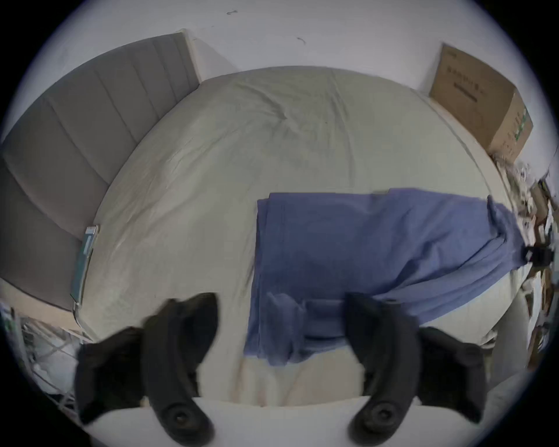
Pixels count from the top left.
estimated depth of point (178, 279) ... 15.5 cm
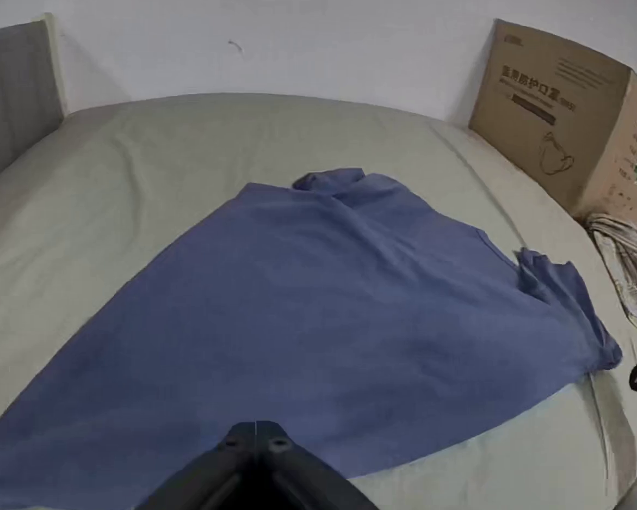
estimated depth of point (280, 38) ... 83.0 cm
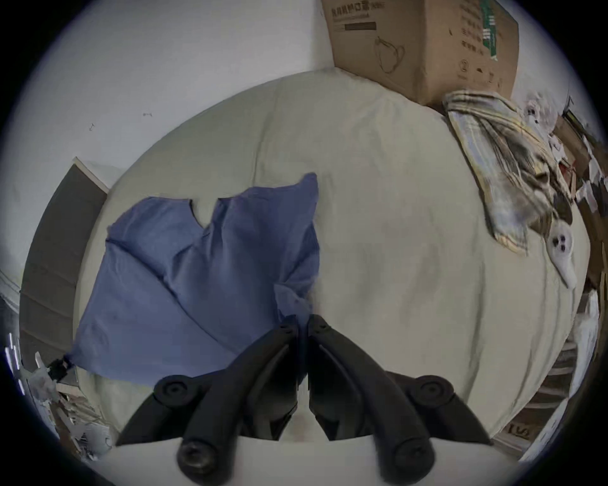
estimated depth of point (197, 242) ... 20.4 cm
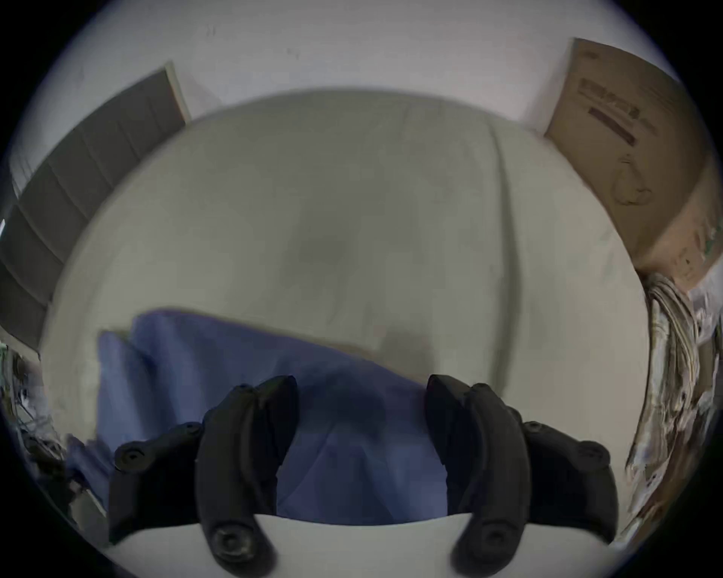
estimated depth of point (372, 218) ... 15.5 cm
